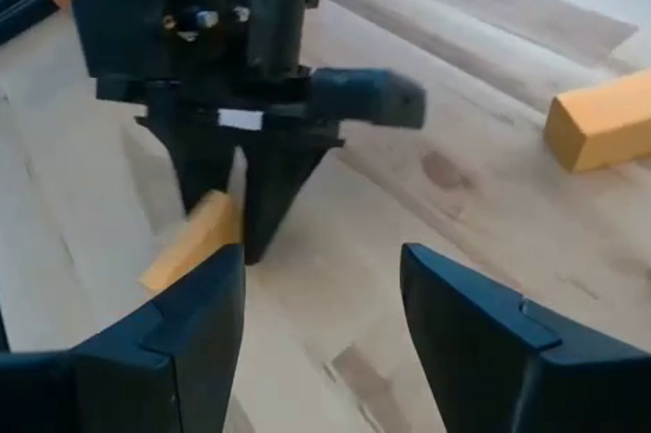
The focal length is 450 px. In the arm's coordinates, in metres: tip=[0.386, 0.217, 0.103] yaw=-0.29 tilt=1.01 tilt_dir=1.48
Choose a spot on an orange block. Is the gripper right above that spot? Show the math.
Orange block: at (640, 115)
Where the gripper would land: (390, 371)
Offset right in the picture: about 0.127 m
Offset up in the picture: about 0.094 m
Picture right, in the arm's axes = (cos(yaw), sin(yaw)) = (cos(-0.29), sin(-0.29)) = (0.958, -0.286)
Picture up, in the arm's axes = (-sin(yaw), cos(yaw)) = (0.286, 0.958)
Move = offset right * picture right + offset up * picture up = 0.127 * (0.958, -0.286) + 0.094 * (0.286, 0.958) = (0.149, 0.054) m
New position = tip + move = (0.386, 0.217) + (0.149, 0.054) = (0.535, 0.271) m
Distance to move = sqrt(0.149^2 + 0.054^2) = 0.158 m
Lined up (within 0.02 m)? 0.158 >= 0.02, so no
